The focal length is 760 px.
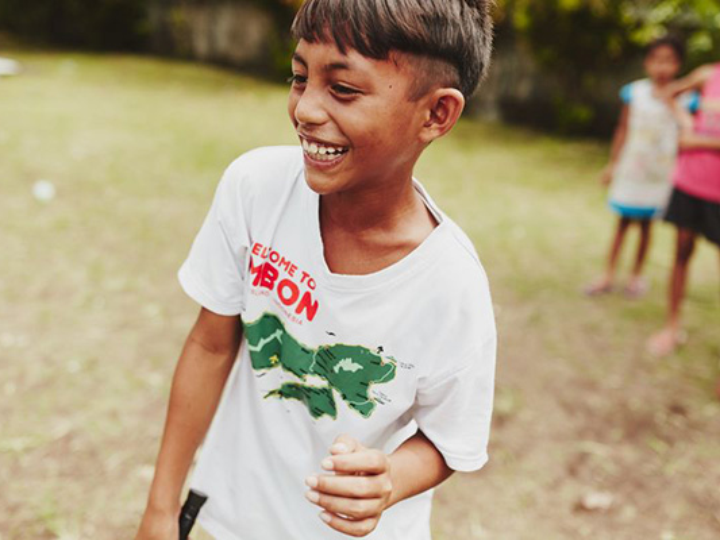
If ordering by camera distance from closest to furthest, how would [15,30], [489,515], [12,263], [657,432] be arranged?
[489,515] < [657,432] < [12,263] < [15,30]

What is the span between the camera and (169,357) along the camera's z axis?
395 cm

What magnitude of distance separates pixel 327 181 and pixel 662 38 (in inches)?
171

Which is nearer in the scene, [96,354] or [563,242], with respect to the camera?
[96,354]

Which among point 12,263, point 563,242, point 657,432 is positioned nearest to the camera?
point 657,432

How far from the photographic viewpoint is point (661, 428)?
3.76 m

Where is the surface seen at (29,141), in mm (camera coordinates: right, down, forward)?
(-3429, -1337, 7840)

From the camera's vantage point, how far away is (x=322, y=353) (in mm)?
1435

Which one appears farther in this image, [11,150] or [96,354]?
[11,150]

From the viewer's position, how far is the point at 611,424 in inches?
148

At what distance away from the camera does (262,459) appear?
157 centimetres

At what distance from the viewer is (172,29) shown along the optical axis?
16.2 m

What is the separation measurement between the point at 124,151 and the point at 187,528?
693 cm

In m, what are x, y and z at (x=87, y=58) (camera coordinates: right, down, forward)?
(-5.39, -4.18, 14.97)

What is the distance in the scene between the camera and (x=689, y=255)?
14.3 ft

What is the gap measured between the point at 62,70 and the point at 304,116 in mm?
13215

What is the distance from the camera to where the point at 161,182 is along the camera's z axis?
22.9ft

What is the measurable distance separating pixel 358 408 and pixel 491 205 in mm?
5959

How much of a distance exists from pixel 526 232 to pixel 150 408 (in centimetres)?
401

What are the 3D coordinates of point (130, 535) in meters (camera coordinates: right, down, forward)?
(-0.83, 0.96, 2.74)

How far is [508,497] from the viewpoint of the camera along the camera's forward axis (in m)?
3.15

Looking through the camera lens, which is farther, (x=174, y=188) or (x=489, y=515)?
(x=174, y=188)

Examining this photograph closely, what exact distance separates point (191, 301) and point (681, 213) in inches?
114
